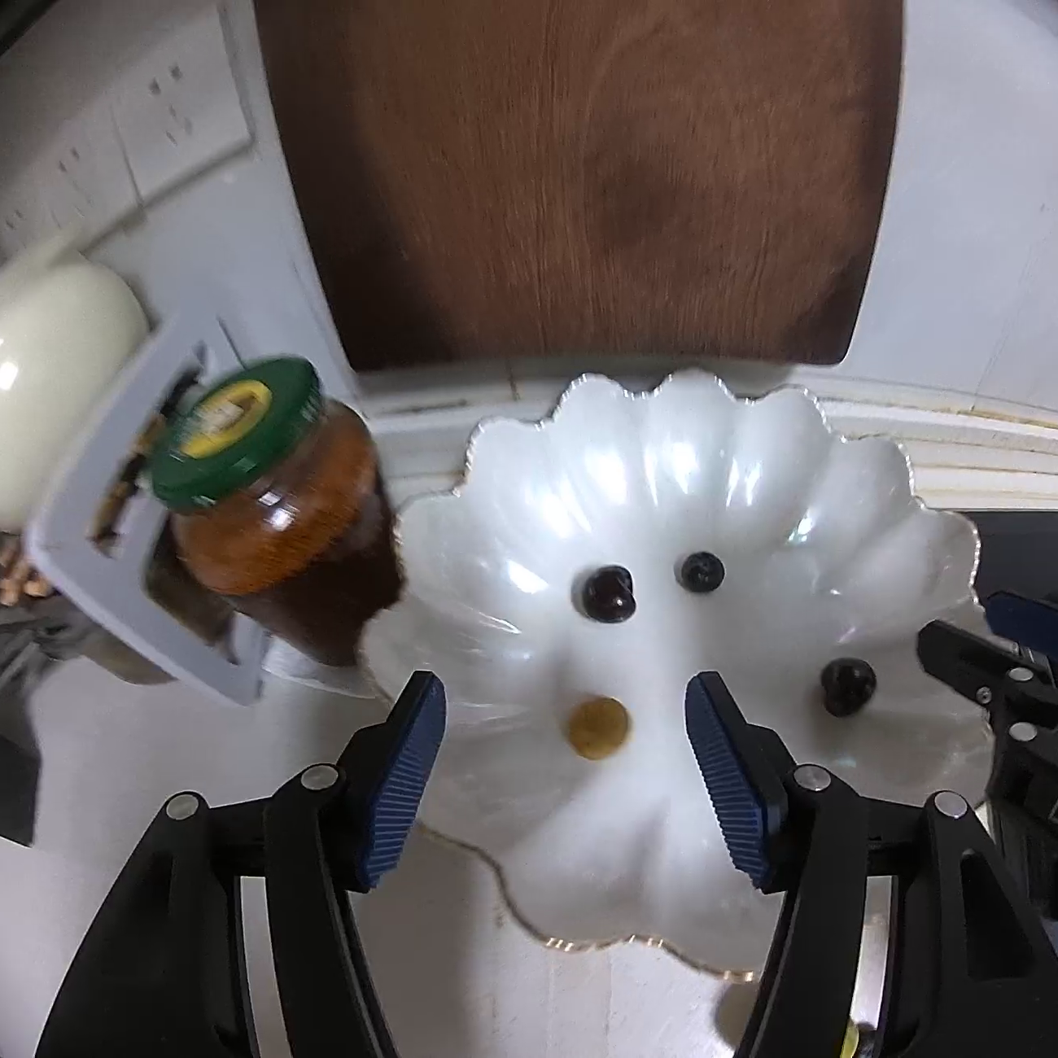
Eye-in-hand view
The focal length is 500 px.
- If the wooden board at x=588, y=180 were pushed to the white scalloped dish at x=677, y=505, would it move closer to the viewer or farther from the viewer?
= farther
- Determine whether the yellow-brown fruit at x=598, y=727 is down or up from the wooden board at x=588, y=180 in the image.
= down
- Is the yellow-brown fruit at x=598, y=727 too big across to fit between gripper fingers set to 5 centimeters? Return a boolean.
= false
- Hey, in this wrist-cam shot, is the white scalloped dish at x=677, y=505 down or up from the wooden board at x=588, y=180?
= down
